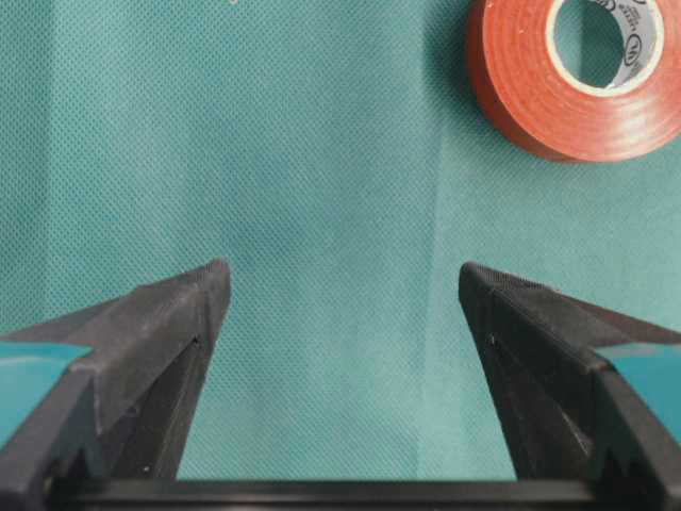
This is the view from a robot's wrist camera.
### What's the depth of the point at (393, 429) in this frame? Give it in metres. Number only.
0.22

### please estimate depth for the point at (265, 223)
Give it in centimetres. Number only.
21

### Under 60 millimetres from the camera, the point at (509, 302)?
No.

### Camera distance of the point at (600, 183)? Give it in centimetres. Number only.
22

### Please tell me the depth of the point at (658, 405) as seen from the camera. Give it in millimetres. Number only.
89

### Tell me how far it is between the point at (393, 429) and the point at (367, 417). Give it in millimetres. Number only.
9

